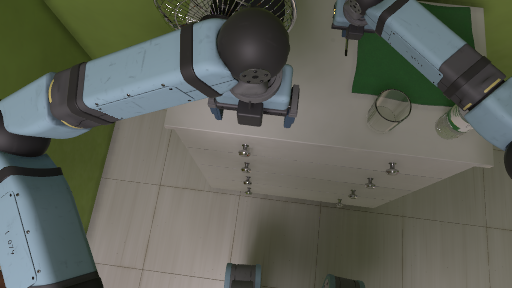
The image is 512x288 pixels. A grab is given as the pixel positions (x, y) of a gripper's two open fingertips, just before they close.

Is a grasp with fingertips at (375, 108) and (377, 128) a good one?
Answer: No

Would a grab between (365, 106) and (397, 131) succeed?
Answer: Yes

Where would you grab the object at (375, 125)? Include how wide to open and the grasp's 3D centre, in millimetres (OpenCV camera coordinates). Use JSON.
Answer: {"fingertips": [[366, 108], [397, 131]], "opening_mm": 86, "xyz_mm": [286, -56, 827]}

